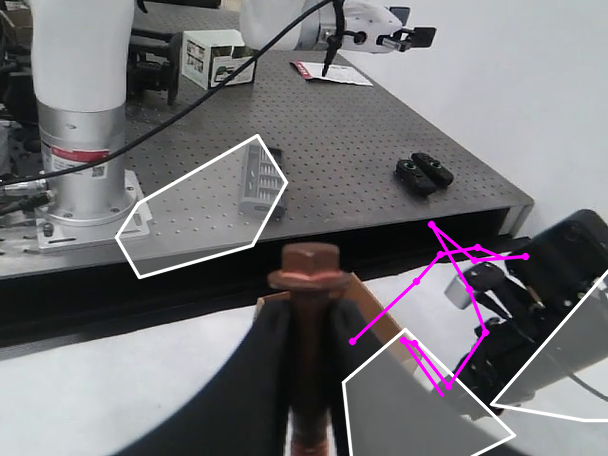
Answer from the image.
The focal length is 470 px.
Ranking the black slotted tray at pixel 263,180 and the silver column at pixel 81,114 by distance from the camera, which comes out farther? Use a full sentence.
Of the black slotted tray at pixel 263,180 and the silver column at pixel 81,114, the one sitting further away is the black slotted tray.

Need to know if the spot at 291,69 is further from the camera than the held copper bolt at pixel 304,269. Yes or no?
yes

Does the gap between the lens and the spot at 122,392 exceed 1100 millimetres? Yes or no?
no

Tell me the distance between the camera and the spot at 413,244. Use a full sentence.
The range from the camera to the spot at 413,244 is 812 millimetres.

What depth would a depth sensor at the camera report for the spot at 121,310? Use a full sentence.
By my estimate, the spot at 121,310 is 572 millimetres from the camera.

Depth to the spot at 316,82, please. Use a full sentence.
In this image, the depth of the spot at 316,82 is roughly 1172 millimetres.

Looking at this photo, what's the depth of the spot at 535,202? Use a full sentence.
By my estimate, the spot at 535,202 is 915 millimetres from the camera.

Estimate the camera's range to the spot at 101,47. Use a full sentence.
The spot at 101,47 sits 482 millimetres from the camera.

